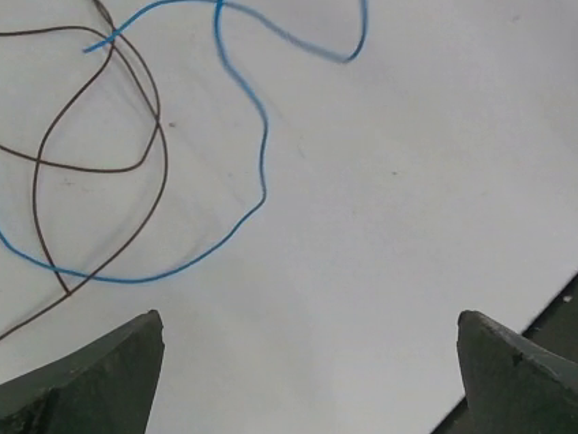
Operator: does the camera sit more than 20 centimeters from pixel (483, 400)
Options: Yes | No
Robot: No
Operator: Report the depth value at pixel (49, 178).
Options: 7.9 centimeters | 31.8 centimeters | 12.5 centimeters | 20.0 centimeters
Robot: 31.8 centimeters
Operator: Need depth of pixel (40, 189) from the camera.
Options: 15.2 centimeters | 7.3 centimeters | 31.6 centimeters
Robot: 31.6 centimeters
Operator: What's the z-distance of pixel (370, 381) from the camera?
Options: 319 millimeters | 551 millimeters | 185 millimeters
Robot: 319 millimeters
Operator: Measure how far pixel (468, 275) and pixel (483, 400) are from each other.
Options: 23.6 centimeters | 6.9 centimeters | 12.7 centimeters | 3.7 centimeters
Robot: 23.6 centimeters
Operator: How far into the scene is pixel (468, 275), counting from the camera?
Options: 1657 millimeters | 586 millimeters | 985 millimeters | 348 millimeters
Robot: 348 millimeters
